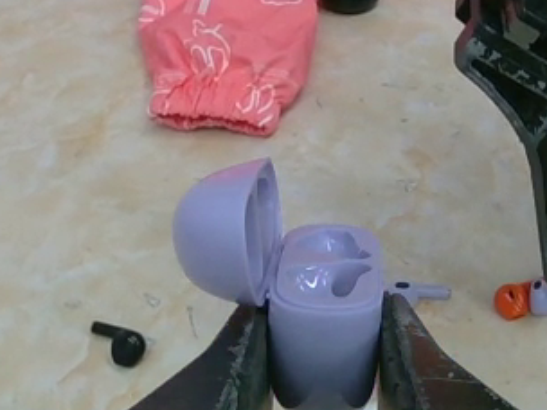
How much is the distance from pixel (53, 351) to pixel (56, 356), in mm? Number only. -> 4
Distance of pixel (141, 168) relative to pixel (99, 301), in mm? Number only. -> 102
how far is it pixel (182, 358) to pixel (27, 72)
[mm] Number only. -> 288
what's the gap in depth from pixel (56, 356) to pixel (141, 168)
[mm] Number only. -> 98
